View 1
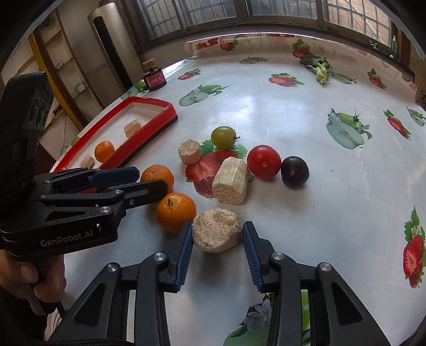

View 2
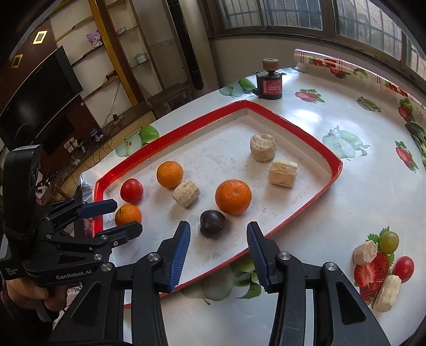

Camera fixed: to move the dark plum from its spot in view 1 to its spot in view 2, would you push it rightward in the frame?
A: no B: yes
A

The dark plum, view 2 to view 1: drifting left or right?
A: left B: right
B

